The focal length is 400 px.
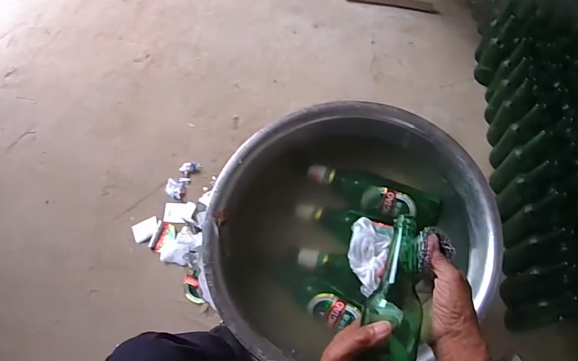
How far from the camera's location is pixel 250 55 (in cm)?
114.3

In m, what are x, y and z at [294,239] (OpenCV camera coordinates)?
(0.009, 0.097, 0.660)

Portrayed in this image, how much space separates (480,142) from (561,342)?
596mm

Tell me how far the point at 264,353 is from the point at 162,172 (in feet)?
1.966

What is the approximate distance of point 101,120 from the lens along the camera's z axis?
1043mm

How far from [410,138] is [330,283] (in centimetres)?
27.8

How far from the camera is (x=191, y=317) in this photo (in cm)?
83.0

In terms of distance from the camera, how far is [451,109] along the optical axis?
1.047m

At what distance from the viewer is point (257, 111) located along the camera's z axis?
1060mm

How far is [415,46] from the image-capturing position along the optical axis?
44.33 inches

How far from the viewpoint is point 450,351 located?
38.4 cm

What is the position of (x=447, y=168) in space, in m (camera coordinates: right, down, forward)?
(0.271, -0.019, 0.650)

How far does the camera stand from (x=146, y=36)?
1181 millimetres

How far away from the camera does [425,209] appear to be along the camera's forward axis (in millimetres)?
654

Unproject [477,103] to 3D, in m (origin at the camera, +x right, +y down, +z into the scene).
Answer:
(0.546, -0.222, 1.058)

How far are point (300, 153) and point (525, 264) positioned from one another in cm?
58.9
